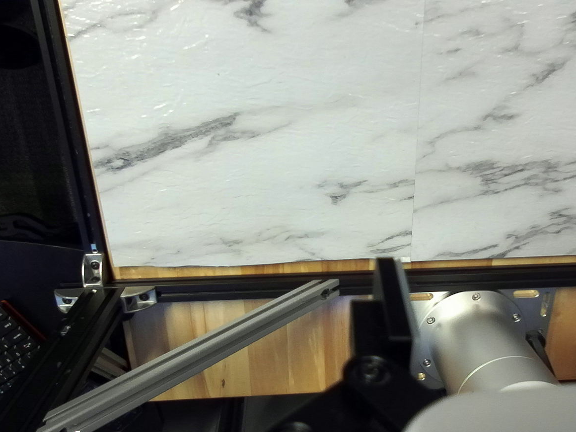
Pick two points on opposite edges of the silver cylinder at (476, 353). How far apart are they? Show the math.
Actual size ~ 8.9 cm
Edges: (439, 373), (519, 331)
Size in pixels = sqrt((519 - 439)**2 + (373 - 331)**2) = 90 px
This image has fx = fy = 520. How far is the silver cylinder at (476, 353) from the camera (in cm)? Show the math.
Depth = focal length * actual size / size in pixels = 520 * 8.9 / 90 = 51.4 cm
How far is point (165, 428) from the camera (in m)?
1.028
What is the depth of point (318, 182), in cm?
50.9
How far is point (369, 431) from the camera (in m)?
0.097
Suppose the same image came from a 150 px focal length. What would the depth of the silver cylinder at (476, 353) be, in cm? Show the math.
Depth = focal length * actual size / size in pixels = 150 * 8.9 / 90 = 14.8 cm
